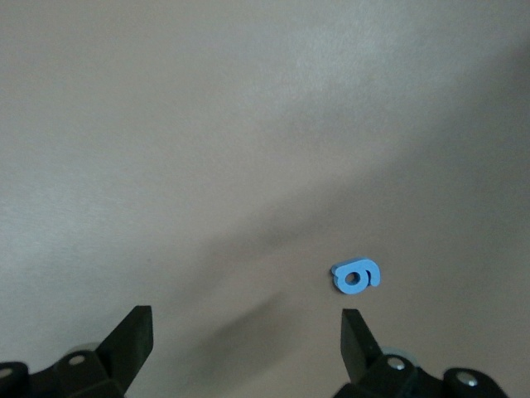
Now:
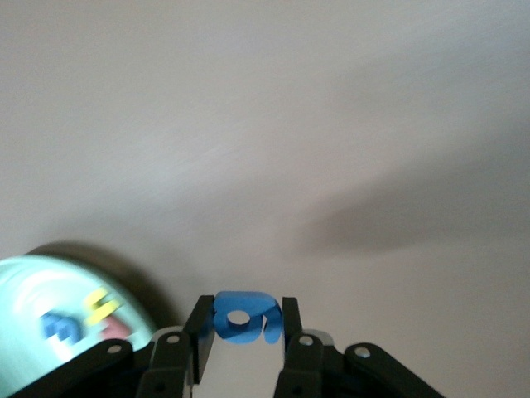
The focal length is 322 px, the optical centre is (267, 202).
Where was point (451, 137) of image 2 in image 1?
[50, 179]
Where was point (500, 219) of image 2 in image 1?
[116, 248]
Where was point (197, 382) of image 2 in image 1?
on the gripper
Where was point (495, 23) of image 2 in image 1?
[58, 81]
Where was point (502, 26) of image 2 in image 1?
[64, 83]
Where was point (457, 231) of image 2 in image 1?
[82, 266]
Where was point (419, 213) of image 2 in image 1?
[41, 254]
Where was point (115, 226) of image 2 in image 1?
out of view
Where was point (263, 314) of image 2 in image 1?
moved
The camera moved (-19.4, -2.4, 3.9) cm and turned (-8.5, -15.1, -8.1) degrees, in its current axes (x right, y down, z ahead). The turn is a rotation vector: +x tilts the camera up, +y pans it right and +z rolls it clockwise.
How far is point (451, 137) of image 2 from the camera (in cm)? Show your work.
In image 1: (50, 179)
Lens distortion: small
With the camera's turn undone = (50, 179) rotated by (8.5, 15.1, 8.1) degrees = (161, 114)
Disparity in x = 161 - 451 = -290 px
Pixels from centre = 161 - 267 = -106 px
Depth = (focal length × move right - pixels from centre × move ahead) / disparity = (322 × (-19.4) - (-106) × 3.9) / (-290) = (-6246.8 - (-413.4)) / (-290) = -5833.4 / (-290) = 20.1 cm
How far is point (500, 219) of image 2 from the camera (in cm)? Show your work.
In image 1: (116, 248)
Lens distortion: small
With the camera's turn undone = (116, 248) rotated by (8.5, 15.1, 8.1) degrees = (209, 184)
Disparity in x = 209 - 500 = -291 px
Pixels from centre = 209 - 267 = -58 px
Depth = (focal length × move right - pixels from centre × move ahead) / disparity = (322 × (-19.4) - (-58) × 3.9) / (-291) = (-6246.8 - (-226.2)) / (-291) = -6020.6 / (-291) = 20.7 cm
